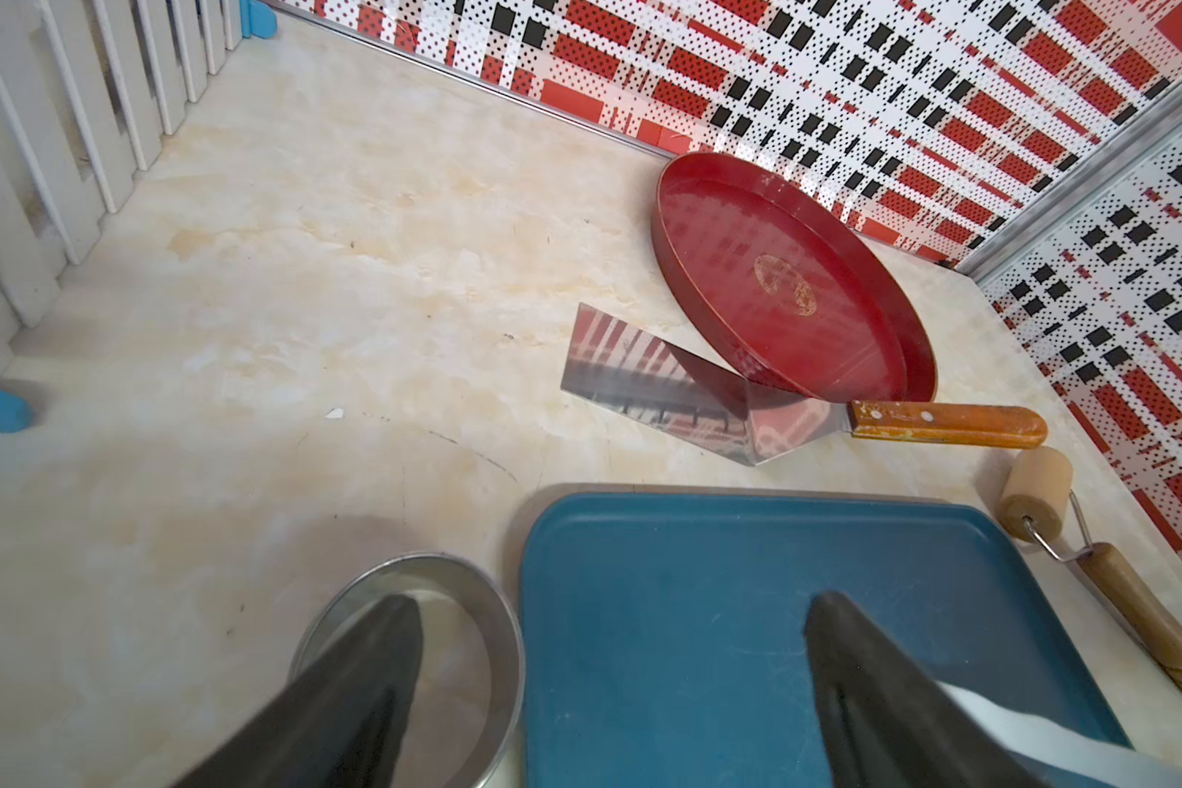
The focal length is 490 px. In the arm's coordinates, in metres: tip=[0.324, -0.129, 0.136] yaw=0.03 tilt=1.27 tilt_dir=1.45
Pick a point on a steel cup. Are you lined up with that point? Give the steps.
Steel cup: pixel (467, 654)
Going straight down, the gripper lands at: (464, 724)
Offset right in the picture: about -0.003 m
Offset up in the picture: about 0.021 m
Picture right, in the arm's axes = (cos(yaw), sin(yaw)) = (cos(0.03), sin(0.03)) = (1.000, 0.030)
Picture up, in the arm's axes = (-sin(yaw), cos(yaw)) = (-0.030, 1.000)
Move = offset right * picture right + offset up * picture up = -0.003 * (1.000, 0.030) + 0.021 * (-0.030, 1.000) = (-0.004, 0.021) m
Goal = tip + move = (0.324, -0.129) + (-0.004, 0.021) = (0.320, -0.108) m
Distance to move = sqrt((-0.004)^2 + 0.021^2) = 0.021 m
Lined up (within 0.02 m)? 0.021 >= 0.02, so no
